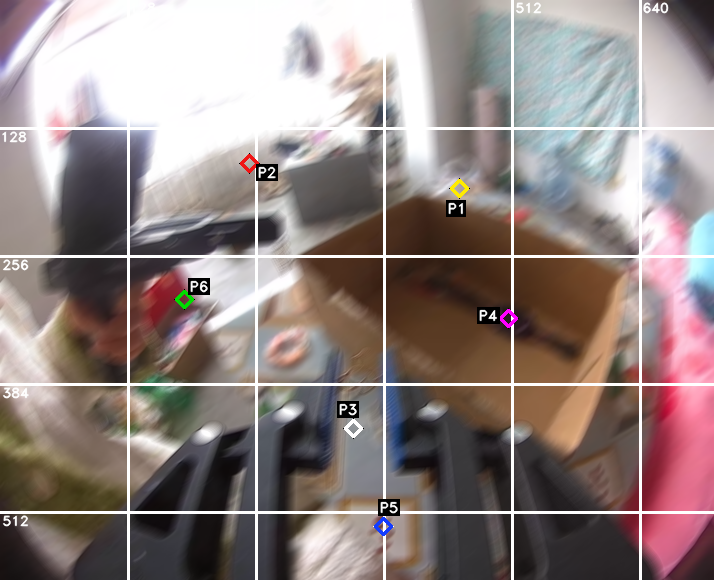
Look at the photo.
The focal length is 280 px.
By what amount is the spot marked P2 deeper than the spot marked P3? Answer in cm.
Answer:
193.0
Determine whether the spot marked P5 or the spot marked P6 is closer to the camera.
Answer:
spot marked P5
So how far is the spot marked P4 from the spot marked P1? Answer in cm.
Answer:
46.5
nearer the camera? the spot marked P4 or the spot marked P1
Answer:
spot marked P4
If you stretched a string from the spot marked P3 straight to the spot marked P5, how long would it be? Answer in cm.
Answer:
9.8
